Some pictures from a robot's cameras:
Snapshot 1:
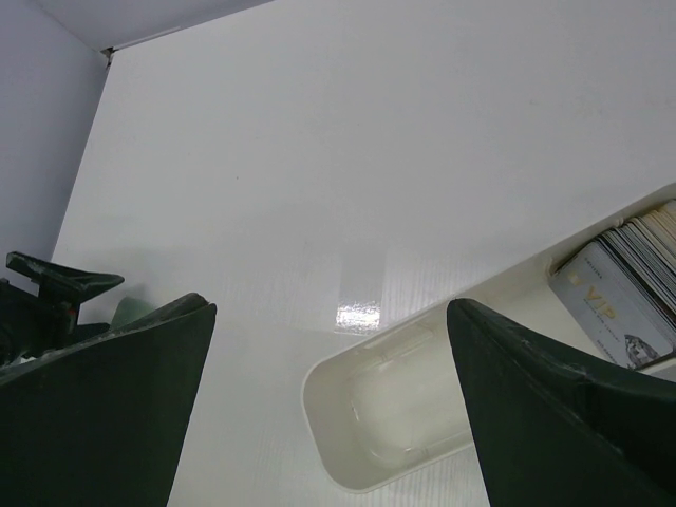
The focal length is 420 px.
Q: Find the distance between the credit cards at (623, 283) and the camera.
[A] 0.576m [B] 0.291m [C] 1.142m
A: B
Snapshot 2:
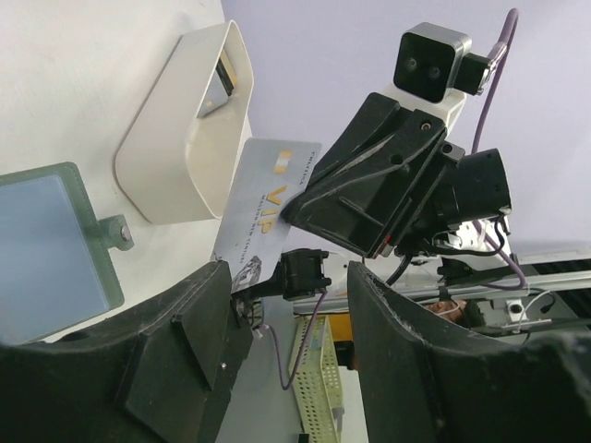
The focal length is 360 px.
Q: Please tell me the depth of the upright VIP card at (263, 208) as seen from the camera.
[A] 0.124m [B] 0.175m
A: B
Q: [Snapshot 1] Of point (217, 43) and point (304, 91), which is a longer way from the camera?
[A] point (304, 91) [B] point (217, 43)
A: B
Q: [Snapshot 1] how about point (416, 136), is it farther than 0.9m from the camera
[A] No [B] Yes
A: A
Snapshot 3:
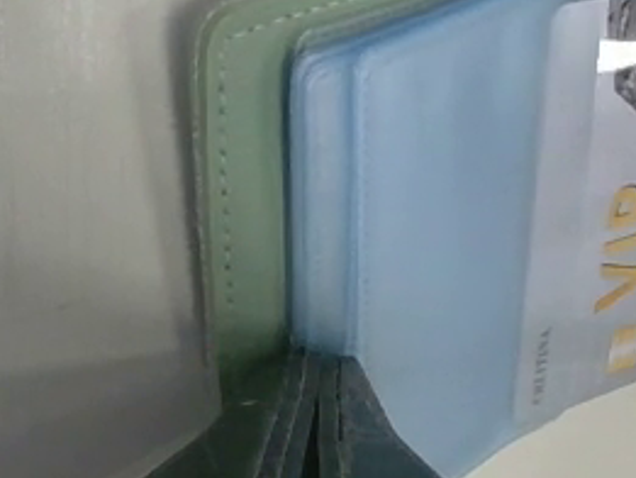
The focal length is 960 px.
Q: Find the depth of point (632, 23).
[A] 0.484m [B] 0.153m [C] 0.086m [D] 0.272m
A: B
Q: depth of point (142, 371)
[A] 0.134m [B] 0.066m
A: A
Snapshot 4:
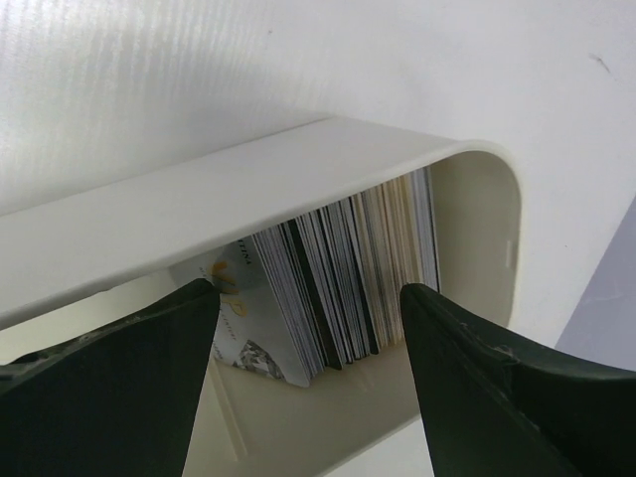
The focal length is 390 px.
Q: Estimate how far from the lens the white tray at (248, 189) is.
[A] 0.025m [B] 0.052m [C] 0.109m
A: C
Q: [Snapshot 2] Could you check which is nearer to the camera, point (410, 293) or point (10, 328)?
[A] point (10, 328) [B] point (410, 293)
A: A
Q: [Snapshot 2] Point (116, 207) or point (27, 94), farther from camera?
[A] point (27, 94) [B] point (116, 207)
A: B
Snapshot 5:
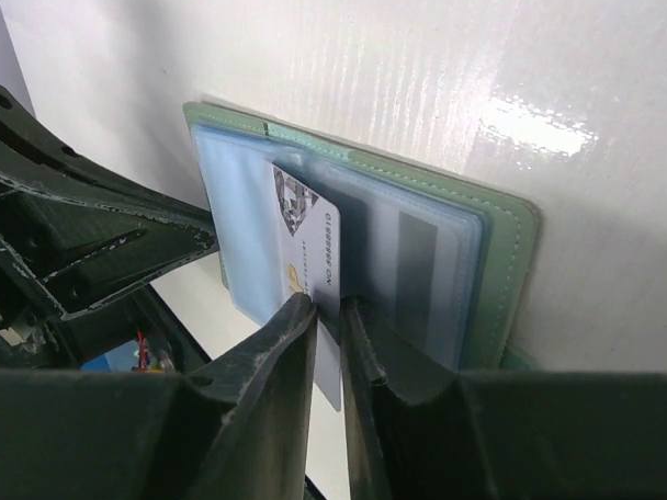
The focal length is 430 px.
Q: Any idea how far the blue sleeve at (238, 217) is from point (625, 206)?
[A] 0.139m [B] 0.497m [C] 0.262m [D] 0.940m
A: A
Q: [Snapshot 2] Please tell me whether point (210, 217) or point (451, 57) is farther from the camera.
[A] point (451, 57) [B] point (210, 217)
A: B
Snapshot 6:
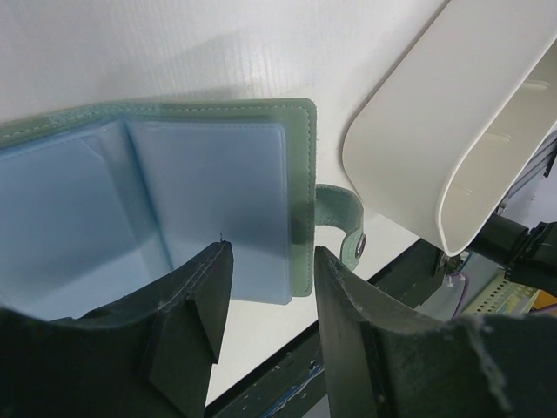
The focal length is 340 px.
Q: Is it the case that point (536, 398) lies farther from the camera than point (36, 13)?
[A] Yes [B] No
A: B
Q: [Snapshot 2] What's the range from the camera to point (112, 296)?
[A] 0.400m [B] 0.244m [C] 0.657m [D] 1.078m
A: B
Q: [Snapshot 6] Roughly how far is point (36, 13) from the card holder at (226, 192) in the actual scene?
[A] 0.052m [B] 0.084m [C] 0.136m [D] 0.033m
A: B
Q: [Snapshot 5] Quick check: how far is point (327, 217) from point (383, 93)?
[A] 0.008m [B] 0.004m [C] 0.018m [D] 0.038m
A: D
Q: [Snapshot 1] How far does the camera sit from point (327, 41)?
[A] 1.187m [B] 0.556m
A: B
